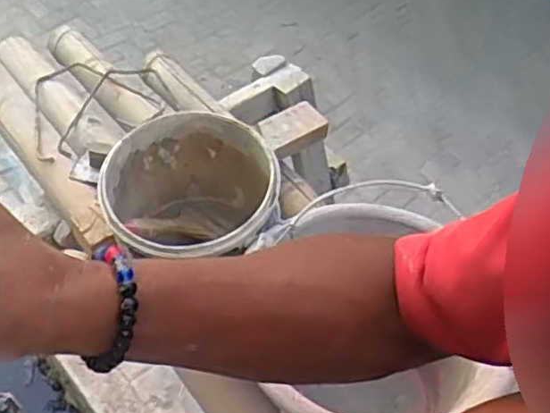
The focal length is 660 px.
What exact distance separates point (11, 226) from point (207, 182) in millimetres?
527

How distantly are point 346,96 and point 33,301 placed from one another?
8.858 ft

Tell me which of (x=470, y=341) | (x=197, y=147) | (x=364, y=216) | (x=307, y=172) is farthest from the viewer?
(x=307, y=172)

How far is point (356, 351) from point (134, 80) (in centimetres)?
72.0

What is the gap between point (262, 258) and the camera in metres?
0.36

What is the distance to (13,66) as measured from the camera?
1.01 meters

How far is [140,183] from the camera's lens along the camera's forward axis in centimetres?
73.6

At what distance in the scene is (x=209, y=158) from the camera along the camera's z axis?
771mm

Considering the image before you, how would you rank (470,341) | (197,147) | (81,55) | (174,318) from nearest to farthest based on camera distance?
(174,318) → (470,341) → (197,147) → (81,55)

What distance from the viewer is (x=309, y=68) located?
2.90m

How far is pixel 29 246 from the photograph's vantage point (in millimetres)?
277

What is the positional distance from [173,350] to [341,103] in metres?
2.63

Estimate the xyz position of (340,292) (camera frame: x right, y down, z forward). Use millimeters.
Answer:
(36, 47, 364)

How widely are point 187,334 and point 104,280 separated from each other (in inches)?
2.07

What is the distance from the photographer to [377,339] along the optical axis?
38.5cm

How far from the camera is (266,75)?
43.71 inches

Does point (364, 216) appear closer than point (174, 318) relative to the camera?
No

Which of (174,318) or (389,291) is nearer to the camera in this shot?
(174,318)

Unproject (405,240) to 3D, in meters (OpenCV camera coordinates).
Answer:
(0.077, 0.020, 0.392)

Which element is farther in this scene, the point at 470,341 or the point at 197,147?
the point at 197,147

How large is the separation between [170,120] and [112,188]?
0.10 metres

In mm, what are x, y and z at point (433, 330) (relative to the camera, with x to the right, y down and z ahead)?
(86, 67, 366)

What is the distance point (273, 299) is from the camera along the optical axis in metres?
0.34
